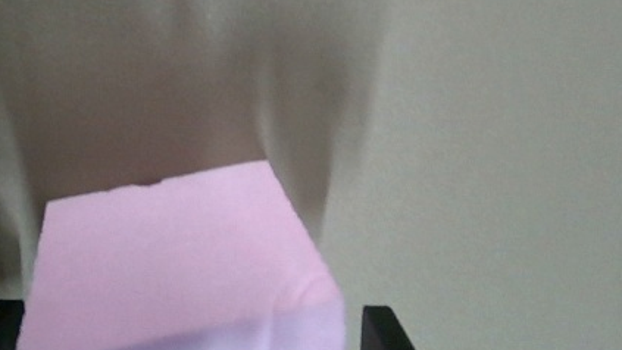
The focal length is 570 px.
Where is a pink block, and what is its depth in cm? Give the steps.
Location: (184, 319)
Edges: (25, 313), (343, 313)
Size in pixels = 343 - 25 = 318 px
Physical size ≈ 6.1 cm
Distance from the camera = focal length × physical size / size in pixels = 570 × 6.1 / 318 = 10.9 cm
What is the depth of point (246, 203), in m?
0.140
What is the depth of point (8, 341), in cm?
13.9
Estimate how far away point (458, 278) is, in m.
0.194
